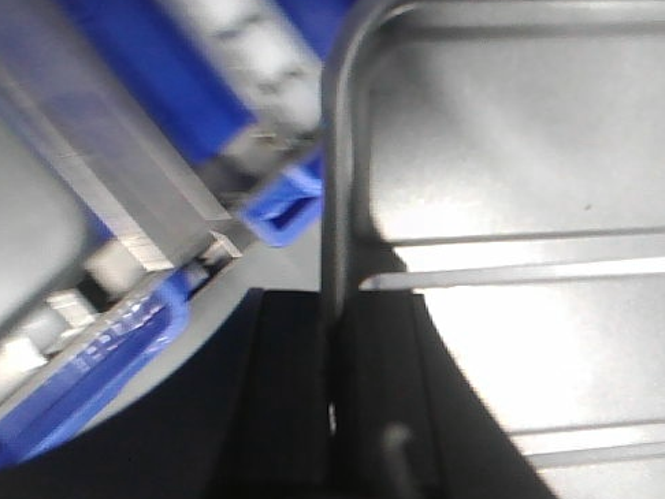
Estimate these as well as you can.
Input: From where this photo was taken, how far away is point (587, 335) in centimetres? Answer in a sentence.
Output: The depth is 15.4 centimeters.
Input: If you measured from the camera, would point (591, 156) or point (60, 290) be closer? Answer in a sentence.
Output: It looks like point (591, 156) is nearer.
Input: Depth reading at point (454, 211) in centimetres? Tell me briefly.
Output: Estimated at 13.7 centimeters.
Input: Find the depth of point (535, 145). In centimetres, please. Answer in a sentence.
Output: The camera is 13.7 centimeters from point (535, 145).
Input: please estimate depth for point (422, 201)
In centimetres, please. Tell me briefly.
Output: Looks like 13.5 centimeters.
